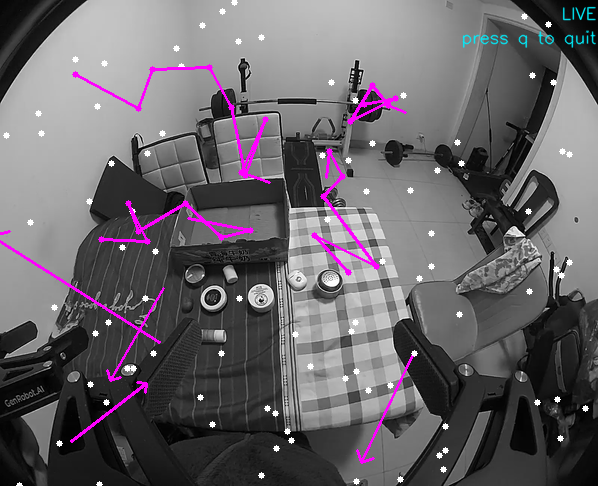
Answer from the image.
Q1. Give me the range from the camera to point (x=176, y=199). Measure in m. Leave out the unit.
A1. 1.117

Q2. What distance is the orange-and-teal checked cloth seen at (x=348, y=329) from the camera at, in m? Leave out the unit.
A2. 0.550

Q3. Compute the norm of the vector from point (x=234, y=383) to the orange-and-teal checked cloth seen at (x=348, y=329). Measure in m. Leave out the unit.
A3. 0.311

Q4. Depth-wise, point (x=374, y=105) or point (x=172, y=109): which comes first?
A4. point (x=172, y=109)

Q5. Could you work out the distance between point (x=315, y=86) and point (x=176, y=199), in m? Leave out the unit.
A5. 1.655

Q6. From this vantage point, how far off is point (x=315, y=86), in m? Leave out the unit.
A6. 1.763

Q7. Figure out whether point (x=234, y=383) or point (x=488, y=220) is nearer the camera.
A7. point (x=234, y=383)

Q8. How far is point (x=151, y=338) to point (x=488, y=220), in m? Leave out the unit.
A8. 2.618

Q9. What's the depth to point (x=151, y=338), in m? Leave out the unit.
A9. 0.501

